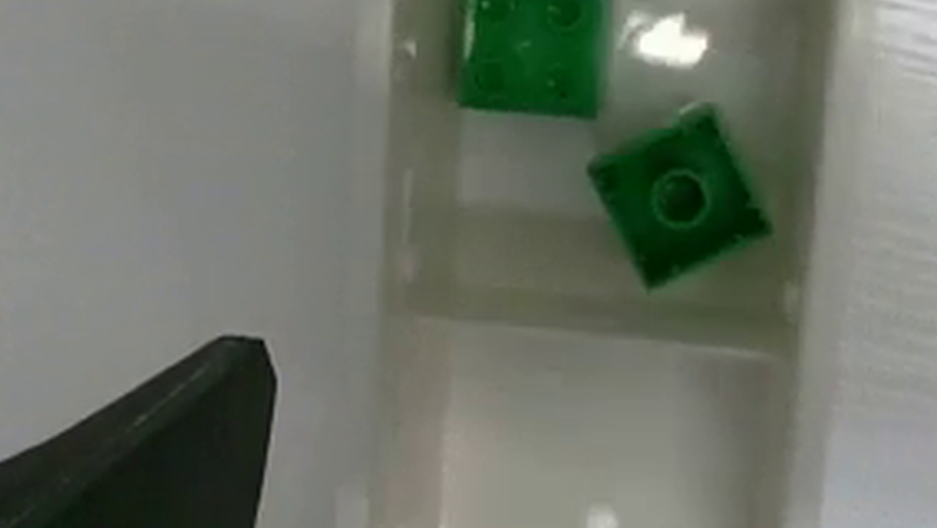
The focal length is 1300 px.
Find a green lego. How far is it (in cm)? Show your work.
Location: (529, 37)
Opposite edges: (465, 37), (603, 48)
Apparent size = sqrt((603 - 465)^2 + (48 - 37)^2) = 138 px
True size ≈ 3.0 cm
Distance = focal length * true size / apparent size = 1300 * 3.0 / 138 = 28.3 cm
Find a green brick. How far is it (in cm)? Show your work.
Location: (674, 189)
Opposite edges: (646, 132), (710, 259)
Apparent size = sqrt((710 - 646)^2 + (259 - 132)^2) = 142 px
True size ≈ 3.1 cm
Distance = focal length * true size / apparent size = 1300 * 3.1 / 142 = 28.4 cm
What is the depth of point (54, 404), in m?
0.328
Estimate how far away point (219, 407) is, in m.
0.127
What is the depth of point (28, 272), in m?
0.323
